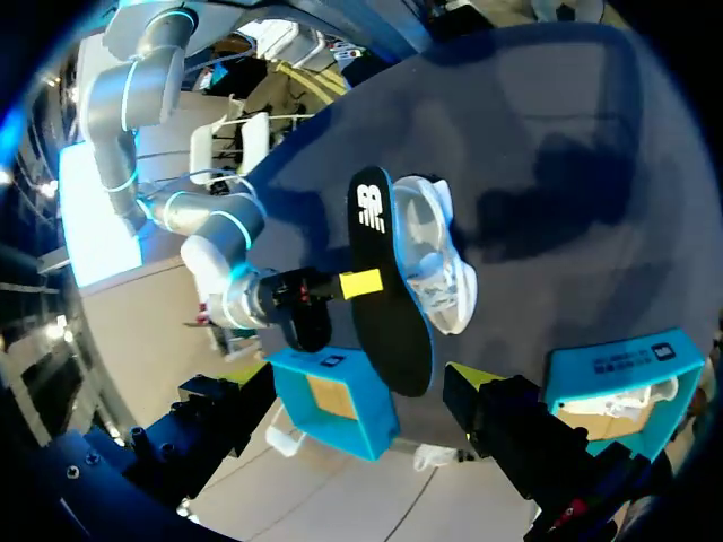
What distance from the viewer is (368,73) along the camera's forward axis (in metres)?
0.809

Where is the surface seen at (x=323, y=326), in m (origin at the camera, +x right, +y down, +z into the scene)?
(-0.049, 0.069, 0.320)

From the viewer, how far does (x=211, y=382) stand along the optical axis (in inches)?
2.80

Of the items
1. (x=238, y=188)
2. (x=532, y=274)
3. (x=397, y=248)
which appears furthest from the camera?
(x=238, y=188)

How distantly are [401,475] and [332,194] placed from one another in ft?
6.389

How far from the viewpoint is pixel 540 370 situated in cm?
35.0

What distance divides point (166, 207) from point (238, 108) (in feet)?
5.443

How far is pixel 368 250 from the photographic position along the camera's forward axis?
0.248 meters

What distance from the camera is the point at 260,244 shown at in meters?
0.798

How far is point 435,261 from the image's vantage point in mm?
306

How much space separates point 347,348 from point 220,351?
1423 millimetres

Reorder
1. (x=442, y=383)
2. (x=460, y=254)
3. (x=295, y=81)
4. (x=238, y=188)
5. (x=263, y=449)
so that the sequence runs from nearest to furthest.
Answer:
1. (x=460, y=254)
2. (x=442, y=383)
3. (x=238, y=188)
4. (x=295, y=81)
5. (x=263, y=449)

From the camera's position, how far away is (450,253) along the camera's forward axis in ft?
1.117

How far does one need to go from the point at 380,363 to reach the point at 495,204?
317 mm

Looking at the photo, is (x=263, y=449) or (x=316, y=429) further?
(x=263, y=449)

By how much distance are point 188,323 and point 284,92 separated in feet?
7.487

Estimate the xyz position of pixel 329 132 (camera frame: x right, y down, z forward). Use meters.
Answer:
(-0.075, -0.354, 0.509)

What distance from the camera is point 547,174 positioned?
0.276 meters

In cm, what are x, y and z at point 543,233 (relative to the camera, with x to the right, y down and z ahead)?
(30.8, -7.2, 30.8)

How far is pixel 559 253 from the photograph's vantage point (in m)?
0.297

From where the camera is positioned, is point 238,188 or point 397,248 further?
point 238,188

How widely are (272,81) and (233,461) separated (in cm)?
370.2
